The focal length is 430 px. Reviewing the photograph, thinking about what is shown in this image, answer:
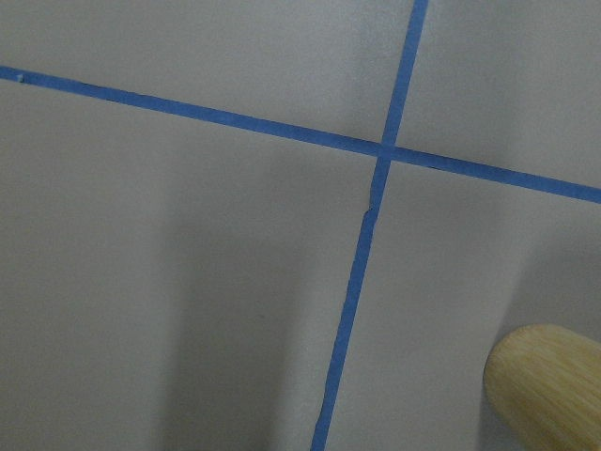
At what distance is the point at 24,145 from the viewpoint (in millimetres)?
340

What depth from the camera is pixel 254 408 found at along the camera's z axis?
32.8 centimetres

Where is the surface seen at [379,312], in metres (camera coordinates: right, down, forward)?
(0.057, 0.065, 0.319)

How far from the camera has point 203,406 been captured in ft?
1.087

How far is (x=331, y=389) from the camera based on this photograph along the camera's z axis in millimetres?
323

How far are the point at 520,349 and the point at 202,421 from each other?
0.235m

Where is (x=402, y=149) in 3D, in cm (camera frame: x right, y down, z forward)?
(7.3, -5.4, 31.6)

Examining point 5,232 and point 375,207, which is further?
point 5,232

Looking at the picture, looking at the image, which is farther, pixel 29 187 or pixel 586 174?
pixel 29 187

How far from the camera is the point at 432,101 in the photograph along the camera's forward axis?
31.4cm

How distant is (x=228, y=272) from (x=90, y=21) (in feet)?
0.724

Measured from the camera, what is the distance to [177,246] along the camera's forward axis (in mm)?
331

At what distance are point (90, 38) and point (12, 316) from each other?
0.741 ft

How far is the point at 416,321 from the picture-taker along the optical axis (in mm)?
317

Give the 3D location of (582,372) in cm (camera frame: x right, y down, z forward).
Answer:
(15.1, 8.0, 23.2)

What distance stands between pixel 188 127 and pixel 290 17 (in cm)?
11.2

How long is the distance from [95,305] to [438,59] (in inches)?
12.48

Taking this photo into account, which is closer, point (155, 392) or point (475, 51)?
point (475, 51)

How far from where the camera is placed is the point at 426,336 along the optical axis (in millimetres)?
317

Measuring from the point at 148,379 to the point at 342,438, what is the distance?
154mm

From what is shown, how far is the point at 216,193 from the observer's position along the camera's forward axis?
328mm
